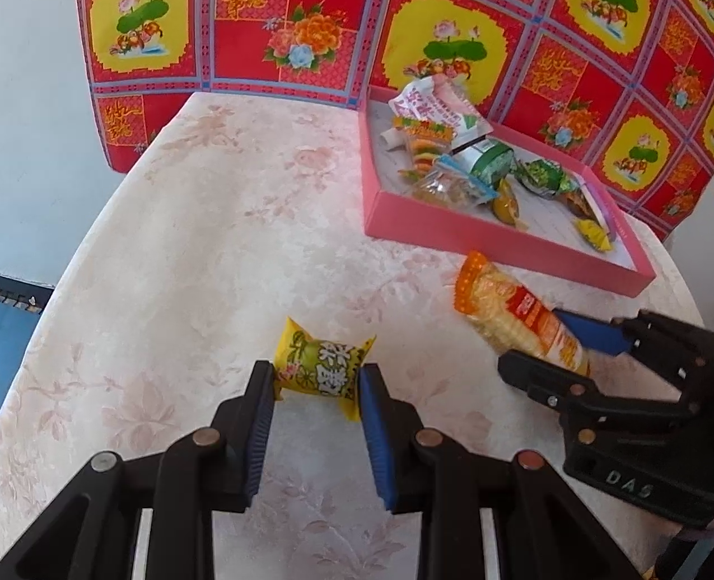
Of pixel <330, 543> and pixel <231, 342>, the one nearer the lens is pixel <330, 543>.
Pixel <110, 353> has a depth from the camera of 12 centimetres.
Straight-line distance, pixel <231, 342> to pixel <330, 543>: 9 centimetres.
